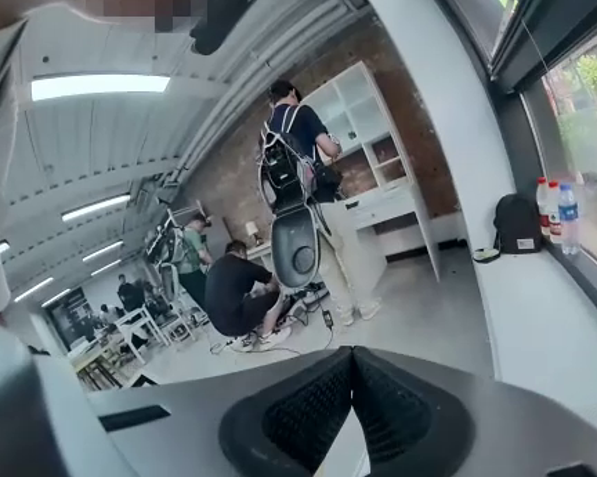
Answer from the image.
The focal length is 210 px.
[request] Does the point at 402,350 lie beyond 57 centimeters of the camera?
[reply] Yes
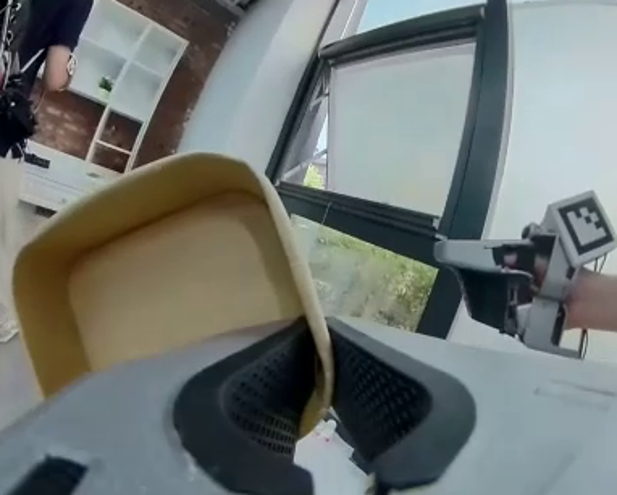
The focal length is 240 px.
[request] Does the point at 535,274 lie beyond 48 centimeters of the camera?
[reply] No
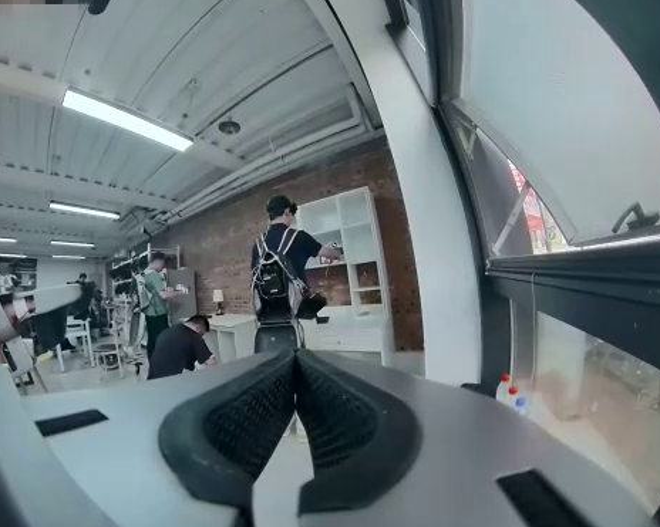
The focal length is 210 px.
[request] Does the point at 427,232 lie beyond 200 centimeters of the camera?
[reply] No
